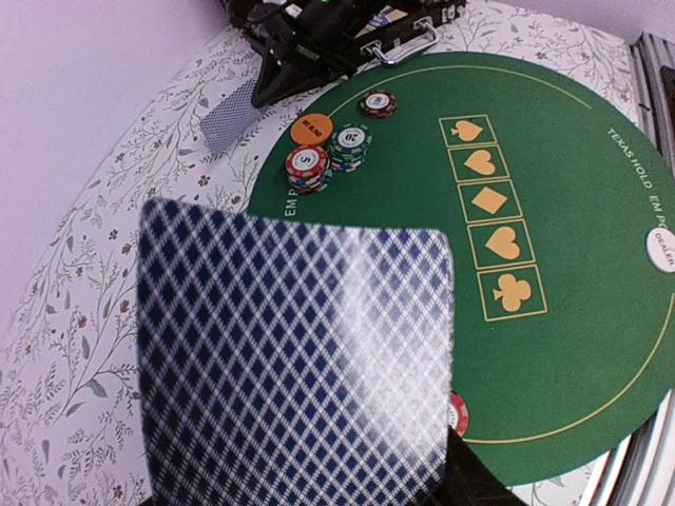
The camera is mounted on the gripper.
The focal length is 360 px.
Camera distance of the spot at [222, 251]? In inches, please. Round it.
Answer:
2 in
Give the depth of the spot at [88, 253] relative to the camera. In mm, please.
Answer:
396 mm
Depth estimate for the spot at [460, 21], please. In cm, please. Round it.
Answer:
45 cm
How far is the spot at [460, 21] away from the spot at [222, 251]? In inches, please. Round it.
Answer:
22 in
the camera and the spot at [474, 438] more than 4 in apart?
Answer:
yes
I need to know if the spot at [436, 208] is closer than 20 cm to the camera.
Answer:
no
